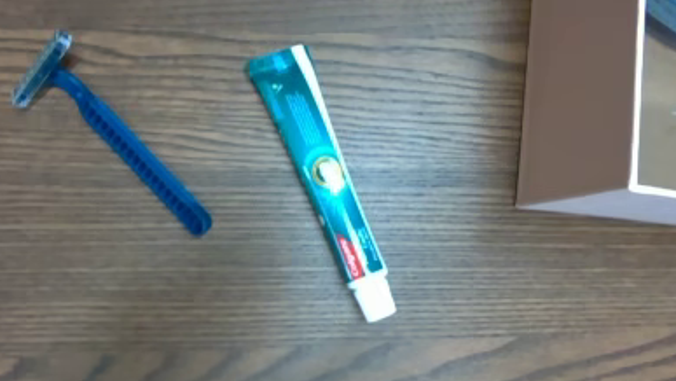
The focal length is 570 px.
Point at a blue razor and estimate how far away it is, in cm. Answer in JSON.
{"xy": [49, 74], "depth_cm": 26.9}
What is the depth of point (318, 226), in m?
0.29
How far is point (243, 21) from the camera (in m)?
0.29
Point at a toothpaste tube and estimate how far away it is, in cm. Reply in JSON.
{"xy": [282, 72], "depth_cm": 28.7}
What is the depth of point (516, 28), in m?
0.32
